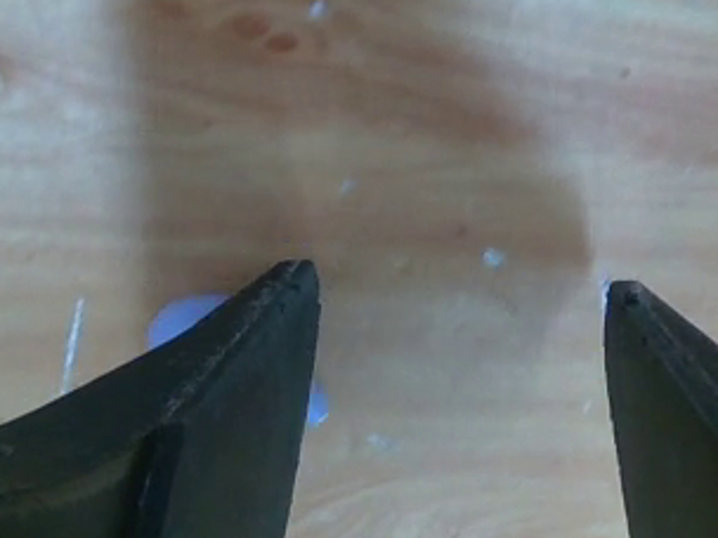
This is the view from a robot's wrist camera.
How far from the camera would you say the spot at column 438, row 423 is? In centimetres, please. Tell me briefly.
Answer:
About 16.9 cm from the camera.
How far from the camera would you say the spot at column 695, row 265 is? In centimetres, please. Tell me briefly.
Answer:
About 16.1 cm from the camera.
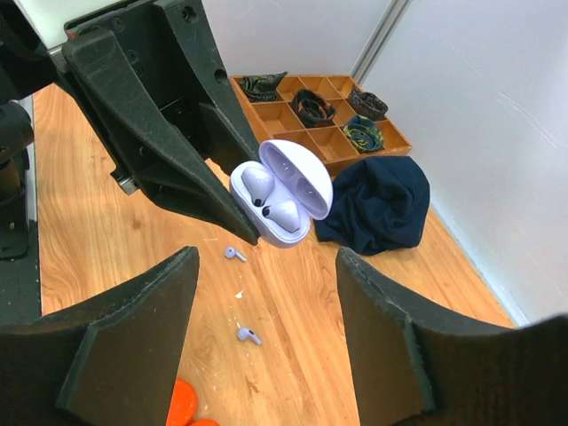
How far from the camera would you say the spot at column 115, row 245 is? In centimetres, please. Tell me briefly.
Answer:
About 45.3 cm from the camera.
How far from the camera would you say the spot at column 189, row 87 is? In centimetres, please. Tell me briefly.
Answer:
About 19.0 cm from the camera.
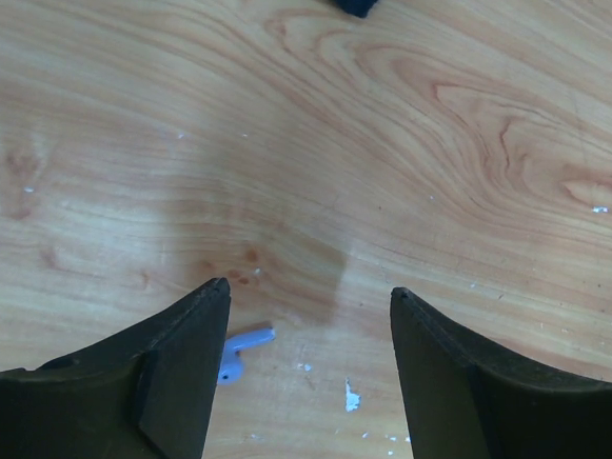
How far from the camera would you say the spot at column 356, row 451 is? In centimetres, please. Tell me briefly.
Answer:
About 19.7 cm from the camera.
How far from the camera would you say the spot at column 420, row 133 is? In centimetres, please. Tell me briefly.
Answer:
About 18.5 cm from the camera.
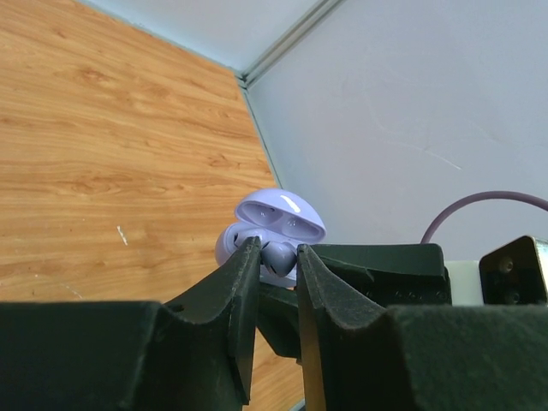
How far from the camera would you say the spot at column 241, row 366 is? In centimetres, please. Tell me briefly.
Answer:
About 9.7 cm from the camera.
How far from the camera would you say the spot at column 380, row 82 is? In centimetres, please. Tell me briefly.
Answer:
About 70.4 cm from the camera.
